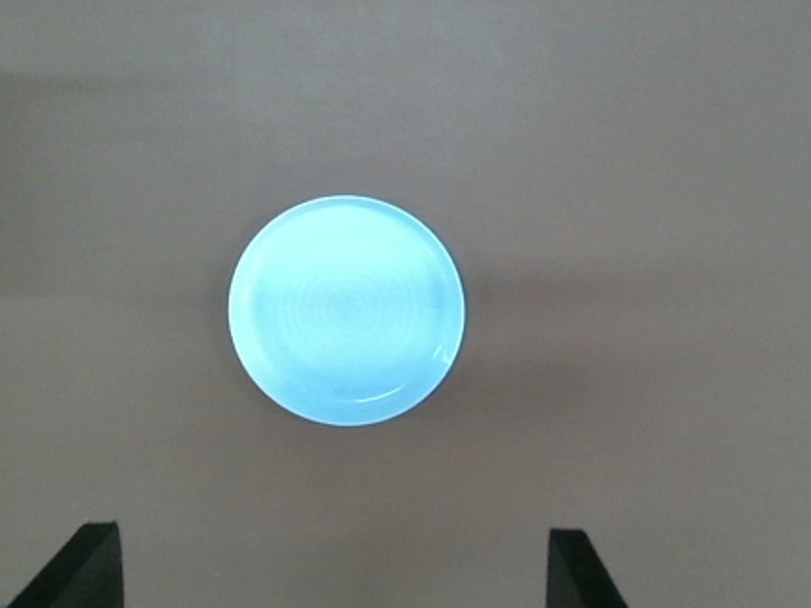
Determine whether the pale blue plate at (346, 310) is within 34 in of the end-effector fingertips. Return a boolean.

True

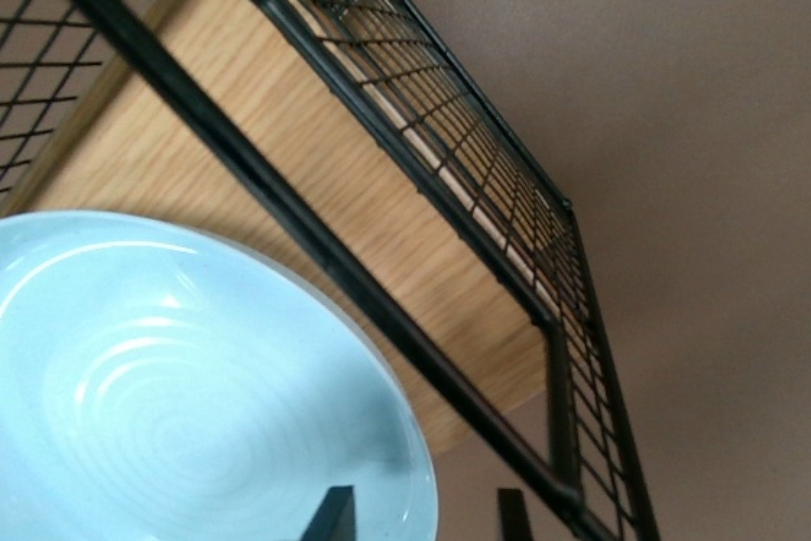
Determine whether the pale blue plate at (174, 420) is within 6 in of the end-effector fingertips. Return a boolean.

True

